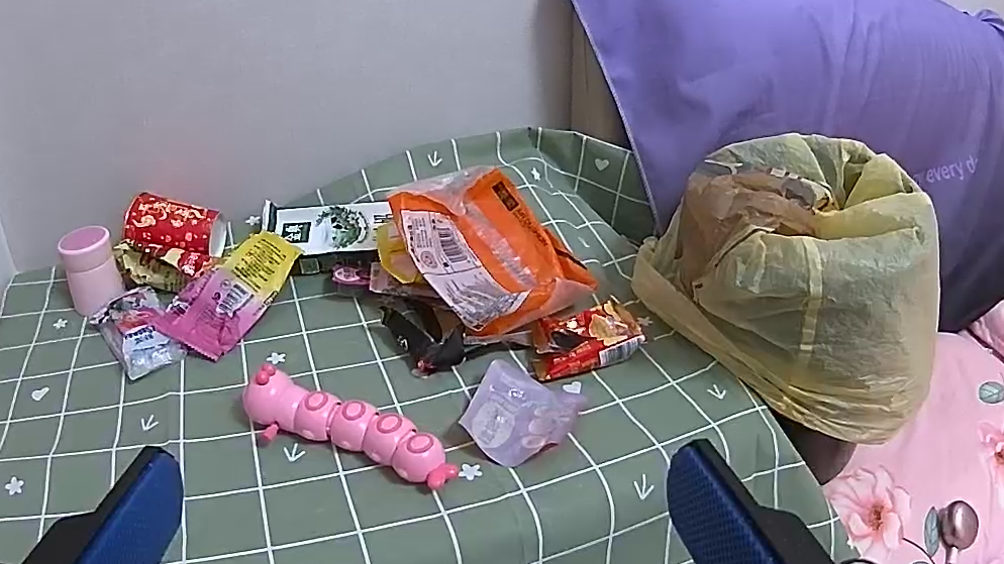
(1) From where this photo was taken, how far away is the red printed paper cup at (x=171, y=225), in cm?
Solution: Maybe 52.1 centimeters.
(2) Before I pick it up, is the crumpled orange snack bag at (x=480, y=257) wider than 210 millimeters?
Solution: No
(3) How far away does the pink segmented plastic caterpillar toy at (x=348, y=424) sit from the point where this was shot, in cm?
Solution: The depth is 36.3 centimeters.
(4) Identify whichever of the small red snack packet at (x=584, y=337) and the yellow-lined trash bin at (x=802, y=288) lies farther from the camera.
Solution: The small red snack packet, by depth.
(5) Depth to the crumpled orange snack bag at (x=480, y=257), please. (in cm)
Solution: 49.2 centimeters, roughly.
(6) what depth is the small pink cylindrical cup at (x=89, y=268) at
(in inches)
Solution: Approximately 18.9 inches.
